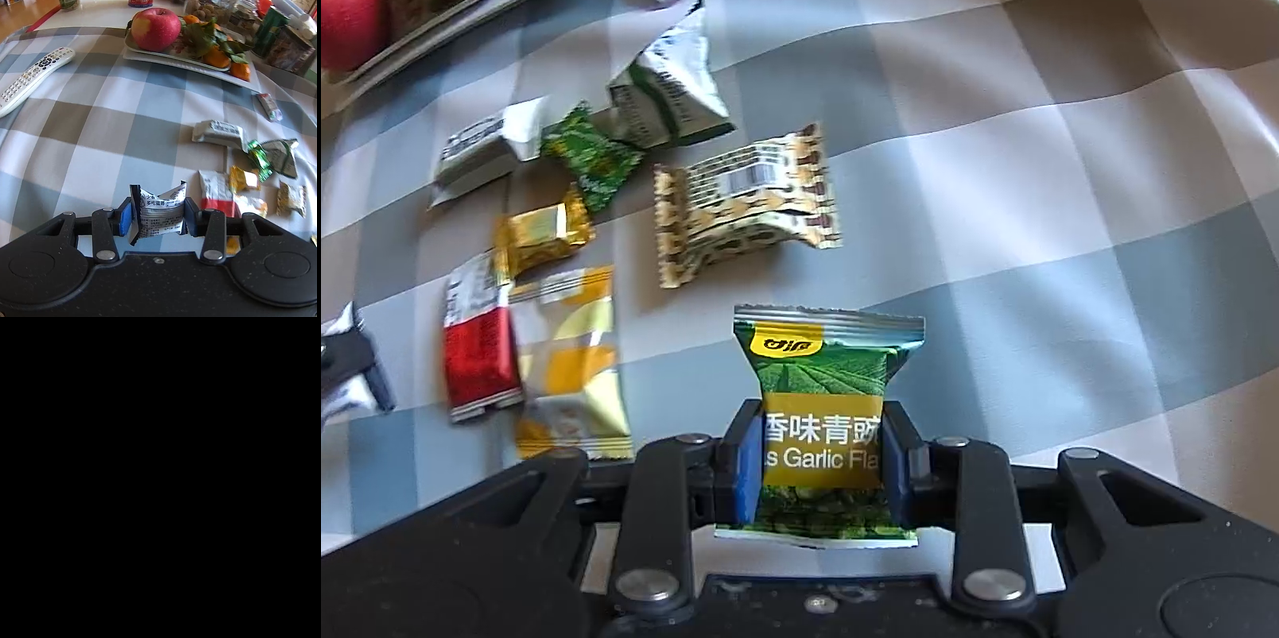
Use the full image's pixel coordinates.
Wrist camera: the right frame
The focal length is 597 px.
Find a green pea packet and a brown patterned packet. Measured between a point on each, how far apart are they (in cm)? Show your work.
Green pea packet: at (826, 384), depth ≈ 13.6 cm
Brown patterned packet: at (746, 206), depth ≈ 20.8 cm
Gap across the image ≈ 5.7 cm
Depth gap = 20.8 − 13.6 = 7.2 cm
Total distance = √(gap across the image² + depth gap²) = √(5.7² + 7.2²) = 9.2 cm
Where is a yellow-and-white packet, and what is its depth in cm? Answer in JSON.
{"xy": [574, 360], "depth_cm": 20.4}
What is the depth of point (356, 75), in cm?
29.4
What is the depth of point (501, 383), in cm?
21.0
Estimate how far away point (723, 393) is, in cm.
20.7
